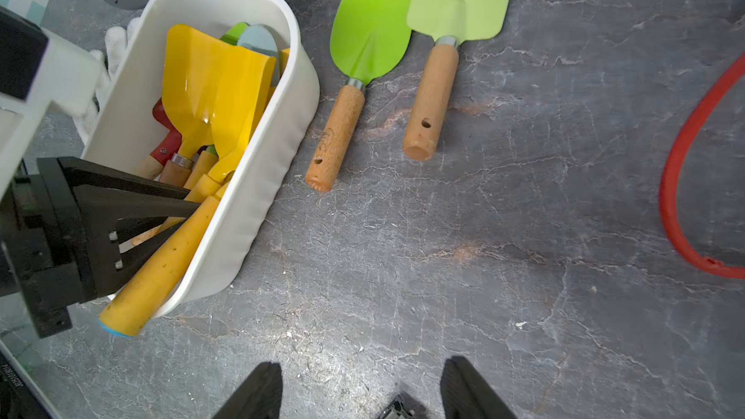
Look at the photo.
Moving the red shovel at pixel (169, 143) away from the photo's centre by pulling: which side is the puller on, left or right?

left

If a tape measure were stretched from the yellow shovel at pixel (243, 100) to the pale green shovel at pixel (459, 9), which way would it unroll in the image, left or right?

right

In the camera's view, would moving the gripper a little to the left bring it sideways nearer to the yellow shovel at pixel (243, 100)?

yes

